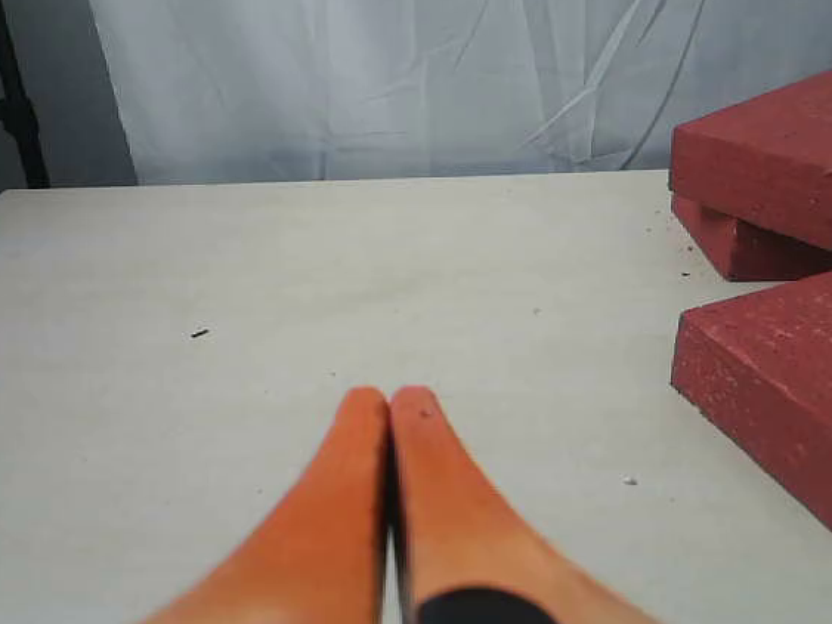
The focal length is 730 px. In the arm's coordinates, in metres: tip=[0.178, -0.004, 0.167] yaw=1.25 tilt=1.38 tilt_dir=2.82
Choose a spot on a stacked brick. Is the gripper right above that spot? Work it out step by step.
Stacked brick: pixel (775, 151)
Where the gripper would land: below the image
Offset right in the image ≈ 0.238 m
Offset up in the image ≈ 0.331 m
Image right, in the arm's axes = (cos(yaw), sin(yaw)) = (cos(1.25), sin(1.25)) = (0.315, 0.949)
Image up, in the arm's axes = (-sin(yaw), cos(yaw)) = (-0.949, 0.315)
Move = offset right × image right + offset up × image up = 0.238 × (0.315, 0.949) + 0.331 × (-0.949, 0.315) = (-0.239, 0.330) m
Target = tip + move = (0.178, -0.004) + (-0.239, 0.330) = (-0.061, 0.326) m
Length of the move = √((-0.239)² + 0.330²) = 0.407 m
Lined up (within 0.02 m)? 0.407 ≥ 0.02, so no
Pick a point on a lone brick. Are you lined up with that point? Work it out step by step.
Lone brick: pixel (782, 374)
Where the gripper would land: below the image
Offset right in the image ≈ 0.186 m
Offset up in the image ≈ 0.180 m
Image right, in the arm's axes = (cos(yaw), sin(yaw)) = (cos(1.25), sin(1.25)) = (0.315, 0.949)
Image up, in the arm's axes = (-sin(yaw), cos(yaw)) = (-0.949, 0.315)
Move = offset right × image right + offset up × image up = 0.186 × (0.315, 0.949) + 0.180 × (-0.949, 0.315) = (-0.112, 0.233) m
Target = tip + move = (0.178, -0.004) + (-0.112, 0.233) = (0.066, 0.229) m
Length of the move = √((-0.112)² + 0.233²) = 0.259 m
Lined up (within 0.02 m)? 0.259 ≥ 0.02, so no
